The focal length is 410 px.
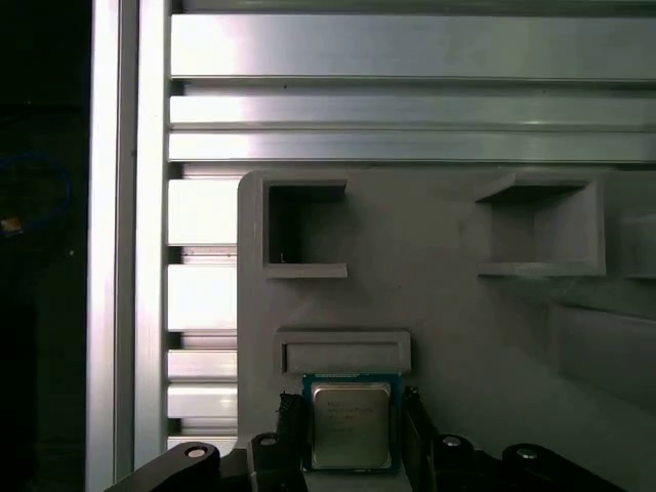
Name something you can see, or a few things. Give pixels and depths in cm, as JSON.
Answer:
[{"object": "cpu", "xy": [351, 424], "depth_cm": 14.6}]

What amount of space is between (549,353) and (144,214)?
0.651 feet

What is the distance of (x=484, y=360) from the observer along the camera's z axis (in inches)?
7.20

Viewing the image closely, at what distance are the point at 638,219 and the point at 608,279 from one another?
0.029 meters

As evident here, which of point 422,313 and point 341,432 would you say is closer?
point 341,432

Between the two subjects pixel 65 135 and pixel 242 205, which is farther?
pixel 65 135

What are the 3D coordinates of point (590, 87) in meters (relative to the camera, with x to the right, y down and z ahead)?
(0.128, -0.080, 0.195)

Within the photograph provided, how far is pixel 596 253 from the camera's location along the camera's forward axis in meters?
0.145

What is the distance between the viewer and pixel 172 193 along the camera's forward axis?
190 mm

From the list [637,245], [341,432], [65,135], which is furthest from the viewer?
[65,135]

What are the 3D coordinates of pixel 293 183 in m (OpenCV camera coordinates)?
(-0.013, -0.025, 0.149)

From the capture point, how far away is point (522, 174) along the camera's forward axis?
15.0 centimetres

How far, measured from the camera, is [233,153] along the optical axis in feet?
0.628

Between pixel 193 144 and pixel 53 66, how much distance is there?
113.5cm

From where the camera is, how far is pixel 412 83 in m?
0.194

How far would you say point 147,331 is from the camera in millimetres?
188

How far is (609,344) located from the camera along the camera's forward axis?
0.488 ft

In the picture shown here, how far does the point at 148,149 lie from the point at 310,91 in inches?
3.21
